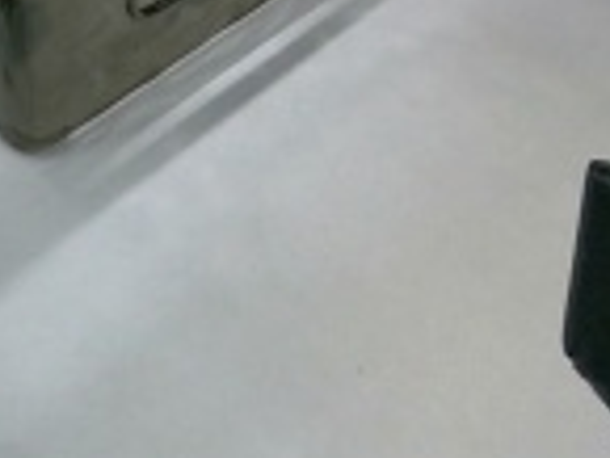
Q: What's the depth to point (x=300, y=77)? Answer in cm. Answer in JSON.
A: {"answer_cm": 28}
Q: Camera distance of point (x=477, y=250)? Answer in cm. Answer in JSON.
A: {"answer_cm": 25}
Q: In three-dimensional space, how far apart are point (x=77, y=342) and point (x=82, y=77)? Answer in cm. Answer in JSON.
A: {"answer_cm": 7}
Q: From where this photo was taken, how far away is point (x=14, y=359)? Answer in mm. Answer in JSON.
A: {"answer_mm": 209}
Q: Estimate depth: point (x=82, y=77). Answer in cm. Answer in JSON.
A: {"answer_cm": 23}
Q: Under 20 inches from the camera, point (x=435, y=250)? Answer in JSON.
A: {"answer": true}
